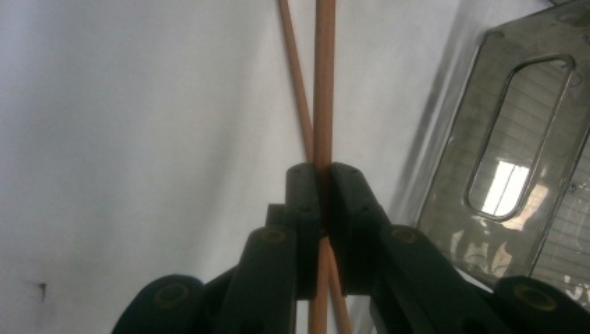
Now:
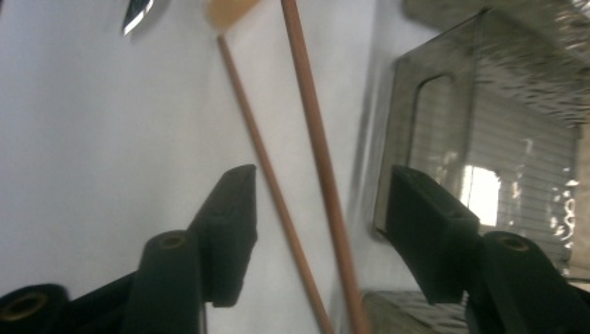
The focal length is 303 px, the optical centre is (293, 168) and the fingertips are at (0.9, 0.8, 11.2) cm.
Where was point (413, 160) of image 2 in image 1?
[483, 161]
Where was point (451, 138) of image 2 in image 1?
[545, 143]
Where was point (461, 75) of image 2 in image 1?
[581, 63]
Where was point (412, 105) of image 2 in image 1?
[500, 93]
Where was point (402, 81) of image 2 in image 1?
[489, 60]
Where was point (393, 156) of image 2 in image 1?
[457, 151]
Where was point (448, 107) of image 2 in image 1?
[550, 103]
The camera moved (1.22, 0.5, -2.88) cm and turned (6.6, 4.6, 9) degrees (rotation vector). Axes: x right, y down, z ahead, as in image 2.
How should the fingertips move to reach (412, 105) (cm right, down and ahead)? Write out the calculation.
In image 1: (500, 93)
Lens distortion: small
Corrected for the turn = (500, 93) rotated by (-6.6, -4.6, -9) degrees = (451, 105)
Parallax in x = 451 − 412 = 39 px
Pixels from centre = 451 − 293 = 158 px
Depth = (focal length × move right − pixels from centre × move ahead) ÷ parallax = (303 × 1.22 − 158 × (-2.88)) ÷ 39 = (369.66 − (-455.04)) ÷ 39 = 824.7 ÷ 39 = 21.1 cm
Right of the camera = (x − centre x) × depth ÷ focal length = (412 − 293) × 21.1 ÷ 303 = 8.3 cm
Down from the camera = (y − centre y) × depth ÷ focal length = (105 − 168) × 21.1 ÷ 303 = -4.4 cm
Offset = (right, down, depth) − fingertips = (8.3, -4.4, 21.1) − (0.9, 0.8, 11.2) = (7.4, -5.2, 9.9) cm
Between the fingers? no
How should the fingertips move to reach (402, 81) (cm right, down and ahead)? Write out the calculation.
In image 1: (489, 60)
Lens distortion: small
Corrected for the turn = (489, 60) rotated by (-6.6, -4.6, -9) degrees = (435, 77)
Parallax in x = 435 − 402 = 33 px
Pixels from centre = 435 − 293 = 142 px
Depth = (focal length × move right − pixels from centre × move ahead) ÷ parallax = (303 × 1.22 − 142 × (-2.88)) ÷ 33 = (369.66 − (-408.96)) ÷ 33 = 778.62 ÷ 33 = 23.6 cm
Right of the camera = (x − centre x) × depth ÷ focal length = (402 − 293) × 23.6 ÷ 303 = 8.5 cm
Down from the camera = (y − centre y) × depth ÷ focal length = (81 − 168) × 23.6 ÷ 303 = -6.8 cm
Offset = (right, down, depth) − fingertips = (8.5, -6.8, 23.6) − (0.9, 0.8, 11.2) = (7.6, -7.6, 12.4) cm
Between the fingers? no
